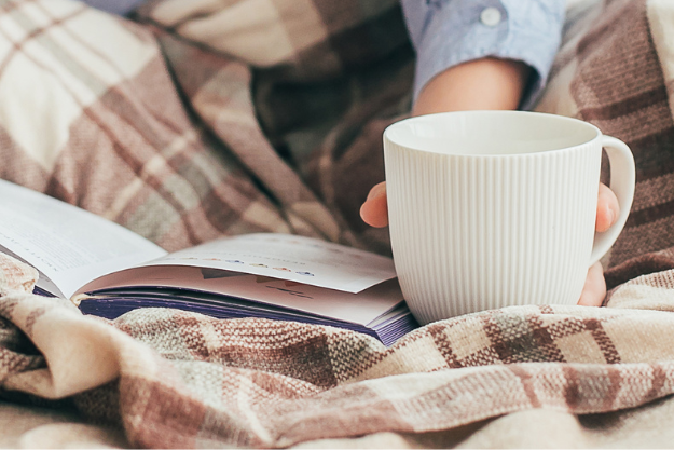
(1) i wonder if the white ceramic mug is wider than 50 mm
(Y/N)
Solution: Y
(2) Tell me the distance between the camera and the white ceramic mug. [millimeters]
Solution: 377
